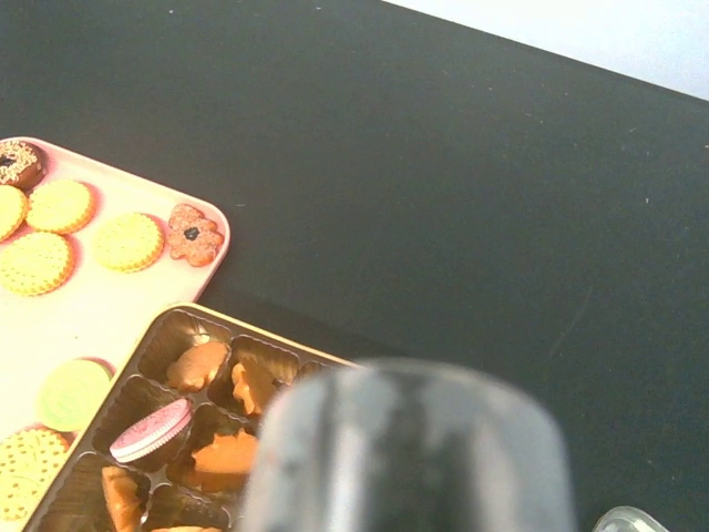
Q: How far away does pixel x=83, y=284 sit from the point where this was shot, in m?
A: Roughly 0.338m from the viewpoint.
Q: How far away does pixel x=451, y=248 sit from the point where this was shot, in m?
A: Roughly 0.381m from the viewpoint.
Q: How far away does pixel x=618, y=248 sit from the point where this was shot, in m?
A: Roughly 0.395m from the viewpoint.
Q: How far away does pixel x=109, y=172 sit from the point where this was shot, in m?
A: Roughly 0.381m from the viewpoint.
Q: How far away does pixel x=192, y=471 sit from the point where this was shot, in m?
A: Roughly 0.248m from the viewpoint.
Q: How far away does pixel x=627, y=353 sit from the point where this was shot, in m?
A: Roughly 0.349m from the viewpoint.
